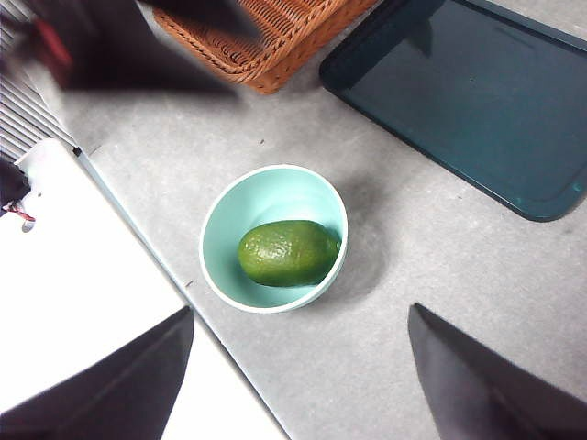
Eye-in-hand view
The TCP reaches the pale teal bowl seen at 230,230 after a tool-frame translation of 0.060 m left, 0.065 m down and 0.220 m forward.
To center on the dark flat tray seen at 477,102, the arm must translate right.
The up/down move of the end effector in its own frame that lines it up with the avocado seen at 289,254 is 0.064 m down.
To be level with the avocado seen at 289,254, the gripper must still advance 0.173 m.
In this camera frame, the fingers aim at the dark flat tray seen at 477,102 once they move up.
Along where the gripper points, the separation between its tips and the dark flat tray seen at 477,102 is 0.276 m.
